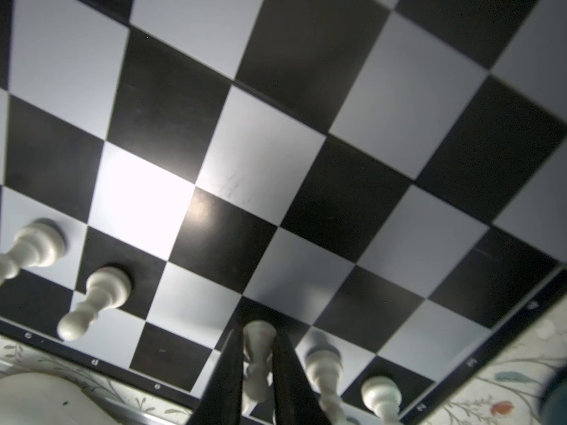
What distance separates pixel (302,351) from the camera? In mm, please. 106 mm.
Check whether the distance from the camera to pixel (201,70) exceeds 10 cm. No.
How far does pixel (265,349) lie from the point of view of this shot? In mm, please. 91 mm.
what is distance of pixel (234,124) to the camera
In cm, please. 7.2 cm.
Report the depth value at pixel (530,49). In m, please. 0.070 m.
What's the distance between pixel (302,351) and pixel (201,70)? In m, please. 0.108 m.
